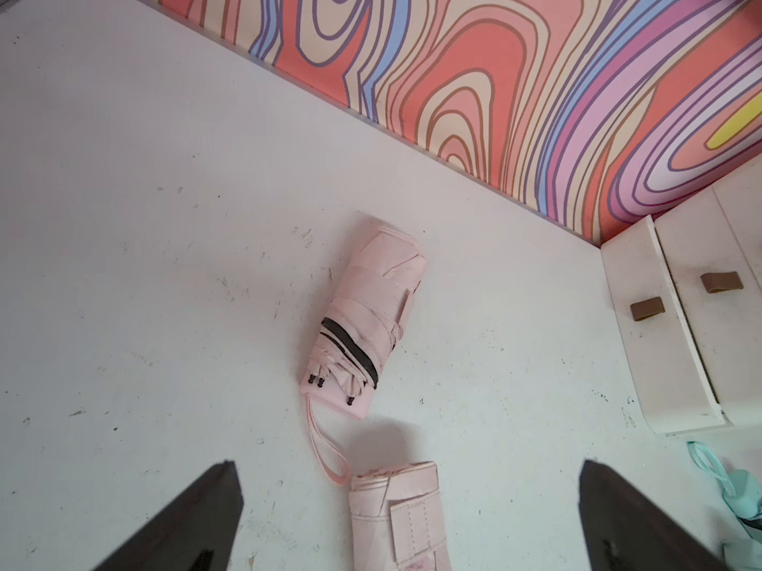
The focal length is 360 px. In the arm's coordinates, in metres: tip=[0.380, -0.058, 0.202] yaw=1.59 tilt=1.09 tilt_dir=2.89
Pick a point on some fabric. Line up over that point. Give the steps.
Fabric: pixel (402, 565)
Going straight down, the gripper lands at: (276, 508)
Error right in the image: about 0.071 m
Error up in the image: about -0.028 m
Image right, in the arm's axes = (cos(yaw), sin(yaw)) = (cos(1.59), sin(1.59)) = (-0.019, 1.000)
Image up, in the arm's axes = (-sin(yaw), cos(yaw)) = (-1.000, -0.019)
Move = error right * image right + error up * image up = 0.071 * (-0.019, 1.000) + (-0.028) * (-1.000, -0.019) = (0.027, 0.072) m
Goal = tip + move = (0.380, -0.058) + (0.027, 0.072) = (0.407, 0.014) m
Distance to move = sqrt(0.027^2 + 0.072^2) = 0.077 m
Lined up already (within 0.02 m)? 0.077 >= 0.02, so no
